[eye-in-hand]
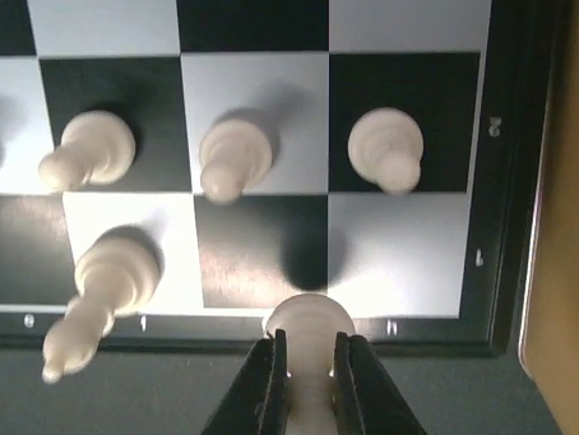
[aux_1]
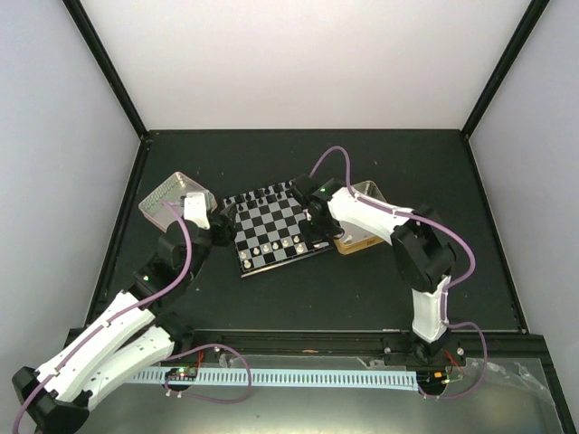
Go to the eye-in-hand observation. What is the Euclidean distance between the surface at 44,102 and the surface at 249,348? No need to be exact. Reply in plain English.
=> I'd say 78 millimetres.
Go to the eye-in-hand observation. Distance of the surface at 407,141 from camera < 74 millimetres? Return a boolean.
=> false
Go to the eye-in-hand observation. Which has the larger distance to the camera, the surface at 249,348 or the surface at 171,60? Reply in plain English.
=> The surface at 249,348 is deeper.
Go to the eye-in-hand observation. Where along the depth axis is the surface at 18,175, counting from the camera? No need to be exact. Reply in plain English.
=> Close to 117 millimetres.
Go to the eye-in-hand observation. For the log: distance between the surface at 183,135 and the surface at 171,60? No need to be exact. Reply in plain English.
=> Just about 16 millimetres.
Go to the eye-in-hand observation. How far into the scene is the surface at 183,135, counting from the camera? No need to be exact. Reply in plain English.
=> Estimated at 111 millimetres.
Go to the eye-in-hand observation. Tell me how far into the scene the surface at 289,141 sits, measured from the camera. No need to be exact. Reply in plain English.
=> Depth: 110 millimetres.
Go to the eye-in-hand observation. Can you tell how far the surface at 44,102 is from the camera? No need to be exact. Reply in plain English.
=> 109 millimetres or so.
